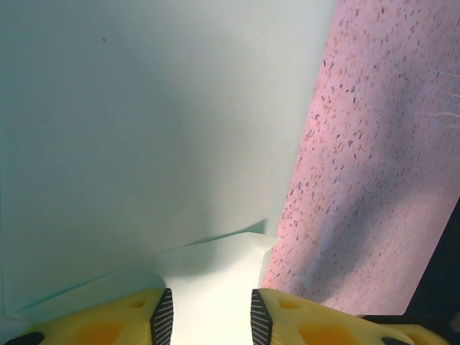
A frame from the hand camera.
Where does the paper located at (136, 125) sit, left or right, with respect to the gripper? left
